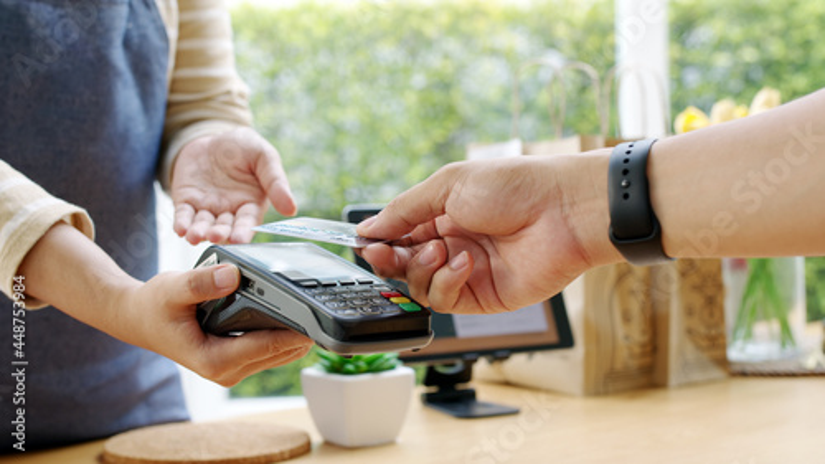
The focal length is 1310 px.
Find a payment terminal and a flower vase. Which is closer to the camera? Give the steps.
Payment terminal: pixel (314, 299), depth ≈ 72.5 cm
Flower vase: pixel (764, 307), depth ≈ 132.8 cm
Compare the depths: 72.5 < 132.8
Closer to the camera: payment terminal
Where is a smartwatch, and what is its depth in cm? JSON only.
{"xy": [632, 205], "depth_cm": 77.4}
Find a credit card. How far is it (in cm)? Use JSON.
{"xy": [319, 232], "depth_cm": 79.9}
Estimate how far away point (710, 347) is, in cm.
125.6
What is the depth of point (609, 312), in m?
1.185
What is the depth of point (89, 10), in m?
0.963
